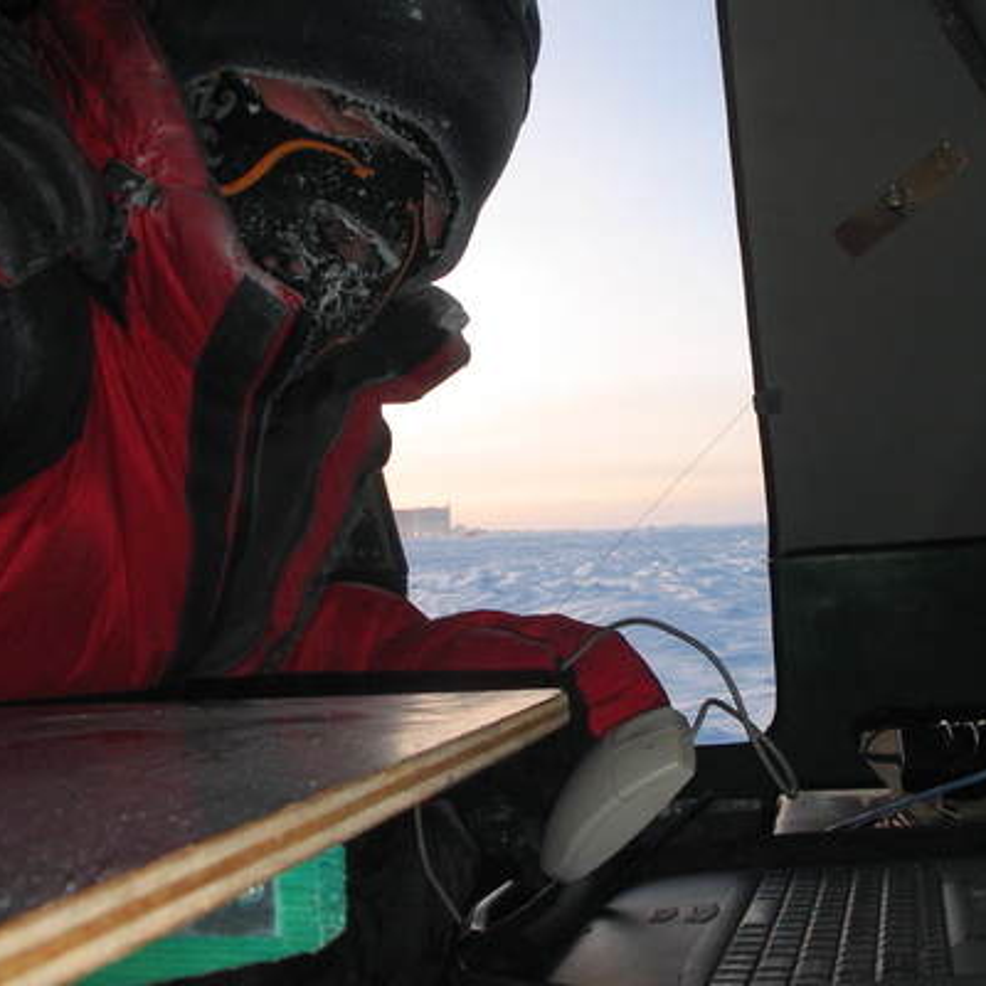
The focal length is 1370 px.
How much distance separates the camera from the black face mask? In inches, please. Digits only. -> 41.1
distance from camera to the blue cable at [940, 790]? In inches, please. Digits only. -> 39.4
